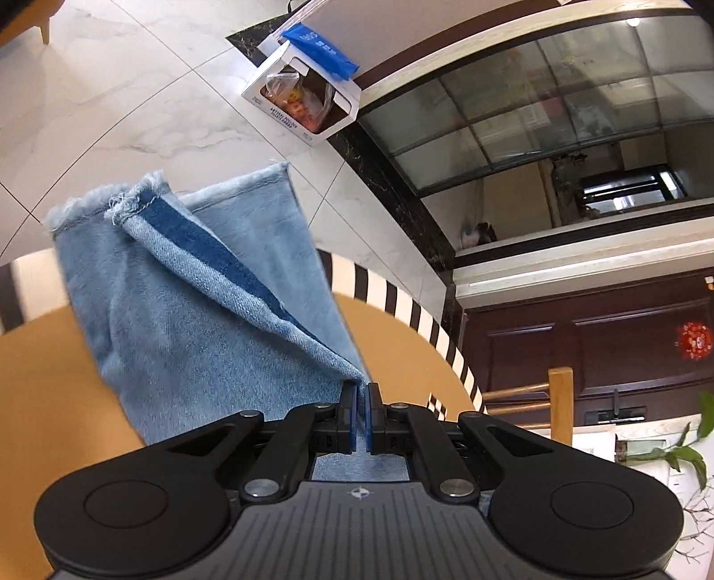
Which of the two, the spot at pixel (400, 359) or the spot at pixel (640, 388), is further from the camera?
spot at pixel (640, 388)

Next: the spot at pixel (458, 324) or the spot at pixel (495, 91), which is closer to the camera?
spot at pixel (495, 91)

Would you say the spot at pixel (417, 392) or the spot at pixel (144, 332) is farther from the camera?
spot at pixel (417, 392)

Judging from the image, how far is the spot at pixel (458, 324) from the spot at pixel (144, 332)? (Unit: centimeters) Number only.
223.4

Along the viewing direction, how far away is the spot at pixel (474, 68)? (Unit: centimeters) Number only.
117.2

Judging from the image, how far is the spot at pixel (400, 359) from the spot at pixel (417, 392)? (Unit: centimeters) Number only.
4.6

Measure how far the spot at pixel (640, 388) and the spot at pixel (474, 68) are from each other. (Unit: centimeters) Number only.
180.6

